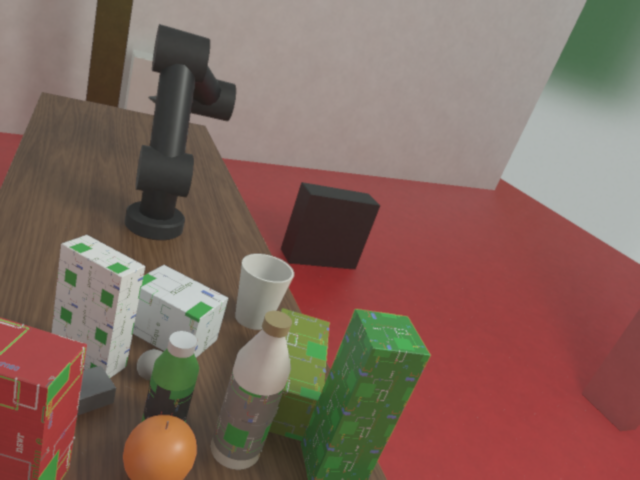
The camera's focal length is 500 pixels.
| range offset the surface at (619, 391) behind the box seen at (97, 301) | 150.0 cm |
| camera depth of the bottle seen at (253, 394) | 53.5 cm |
| sensor-to-surface at (611, 474) distance | 182.0 cm |
| the surface at (24, 459) z-depth | 43.3 cm |
